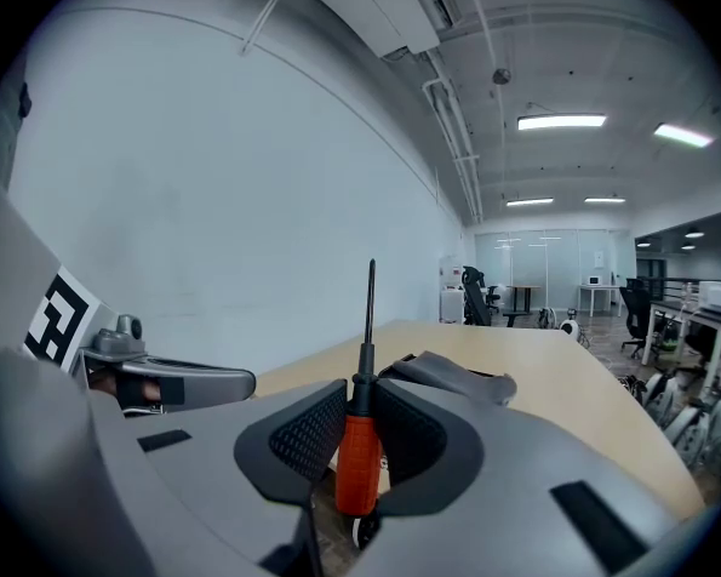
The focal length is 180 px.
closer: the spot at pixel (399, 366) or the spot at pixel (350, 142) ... spot at pixel (399, 366)
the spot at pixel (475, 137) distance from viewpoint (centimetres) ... 224.2
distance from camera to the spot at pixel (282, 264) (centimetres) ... 62.3
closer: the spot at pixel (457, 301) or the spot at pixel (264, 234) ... spot at pixel (264, 234)
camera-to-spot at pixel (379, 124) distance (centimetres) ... 113.5
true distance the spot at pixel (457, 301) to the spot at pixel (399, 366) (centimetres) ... 198.5
